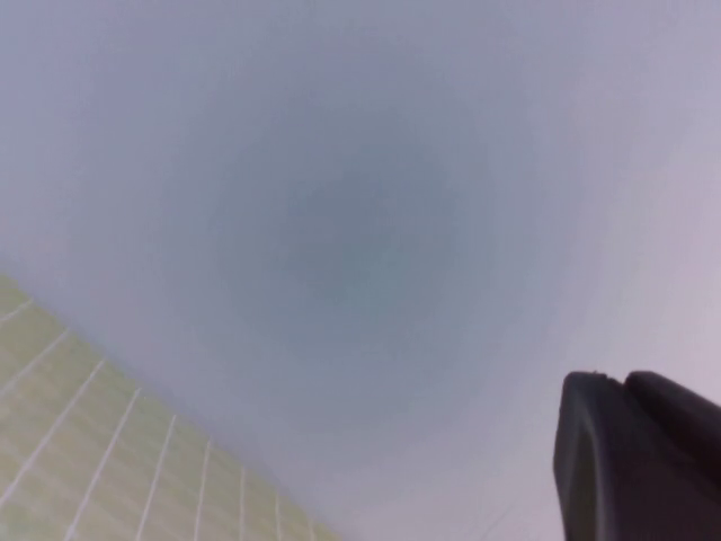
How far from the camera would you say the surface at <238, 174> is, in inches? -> 23.3
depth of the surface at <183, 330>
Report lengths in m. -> 0.665
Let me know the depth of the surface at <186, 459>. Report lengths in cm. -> 63.4
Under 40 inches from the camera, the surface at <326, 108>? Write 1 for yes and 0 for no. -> 1
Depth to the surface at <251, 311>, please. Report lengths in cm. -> 65.8
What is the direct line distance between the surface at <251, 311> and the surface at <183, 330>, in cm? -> 7.1
